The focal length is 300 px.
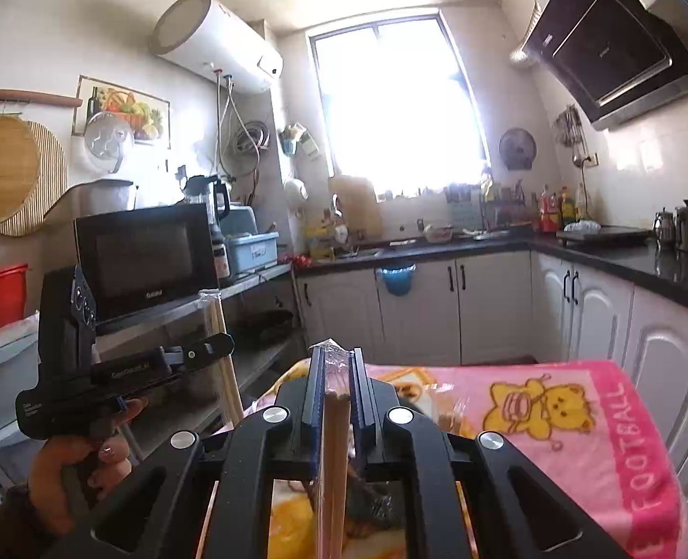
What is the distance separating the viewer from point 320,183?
6.650 feet

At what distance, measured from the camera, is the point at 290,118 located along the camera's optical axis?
6.541 feet

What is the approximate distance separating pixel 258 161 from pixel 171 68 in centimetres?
81.2

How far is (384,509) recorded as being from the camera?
0.843 ft

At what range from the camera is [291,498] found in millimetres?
329

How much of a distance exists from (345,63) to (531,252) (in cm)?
197.9

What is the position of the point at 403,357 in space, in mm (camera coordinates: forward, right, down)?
(1562, 323, 420)

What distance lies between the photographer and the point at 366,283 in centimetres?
151.9

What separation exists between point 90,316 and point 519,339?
169.7 centimetres

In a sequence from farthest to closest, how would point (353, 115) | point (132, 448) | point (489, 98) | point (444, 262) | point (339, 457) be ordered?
point (353, 115) → point (489, 98) → point (444, 262) → point (132, 448) → point (339, 457)

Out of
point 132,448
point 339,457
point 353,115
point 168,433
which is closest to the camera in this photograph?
point 339,457

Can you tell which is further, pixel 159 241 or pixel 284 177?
pixel 284 177

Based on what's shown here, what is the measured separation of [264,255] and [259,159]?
2.085 feet

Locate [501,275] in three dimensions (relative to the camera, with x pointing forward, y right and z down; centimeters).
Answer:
(134.9, 78.8, -2.4)

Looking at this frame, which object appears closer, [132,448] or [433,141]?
[132,448]

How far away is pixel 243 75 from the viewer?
4.568ft

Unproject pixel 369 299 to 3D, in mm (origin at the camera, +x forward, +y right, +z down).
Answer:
(1531, 132, 104)

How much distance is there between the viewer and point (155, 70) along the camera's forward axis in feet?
3.328

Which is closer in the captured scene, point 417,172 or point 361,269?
point 361,269

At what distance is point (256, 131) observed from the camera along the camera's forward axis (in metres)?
1.632

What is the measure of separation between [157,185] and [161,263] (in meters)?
0.722

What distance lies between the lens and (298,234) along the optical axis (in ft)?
6.446

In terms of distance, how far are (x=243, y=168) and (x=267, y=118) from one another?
1.266 feet
